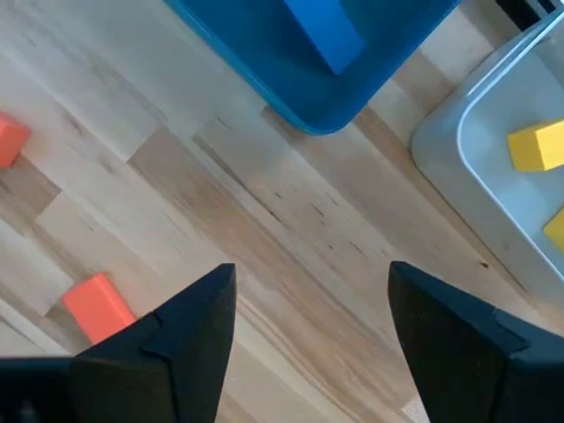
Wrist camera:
Input: What's nearer the camera in this picture, the spot at x=287, y=290 or the spot at x=463, y=340?
Output: the spot at x=463, y=340
Input: So how far away from us is the spot at x=103, y=242 in this picture?
Output: 0.274 metres
Input: Tell me the distance between the camera and the spot at x=306, y=168.
Output: 0.284 metres
Input: Need depth of the spot at x=44, y=111 from the camera.
Output: 0.262 metres
Input: Range to the spot at x=105, y=48?
Output: 0.263 metres
Input: Quick sanity check: the spot at x=98, y=166 more than 0.5 metres out from the camera? (Y/N)
Output: N
